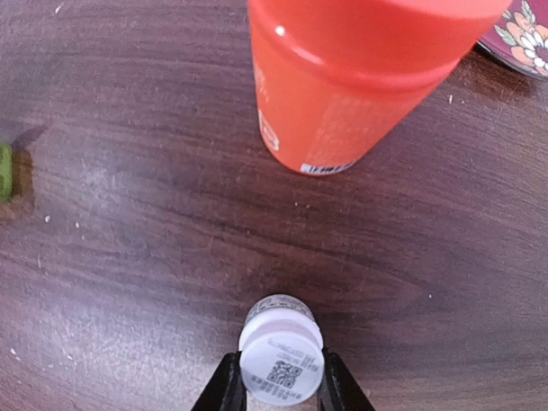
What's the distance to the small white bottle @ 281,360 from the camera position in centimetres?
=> The small white bottle @ 281,360 lies at roughly 7.9 cm from the camera.
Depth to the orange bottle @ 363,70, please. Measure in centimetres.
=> In camera coordinates, the orange bottle @ 363,70 has a depth of 4.8 cm.
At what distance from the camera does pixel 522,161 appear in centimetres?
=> The picture puts pixel 522,161 at a depth of 14.0 cm.
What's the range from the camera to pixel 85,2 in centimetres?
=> As far as I can tell, pixel 85,2 is 14.9 cm from the camera.
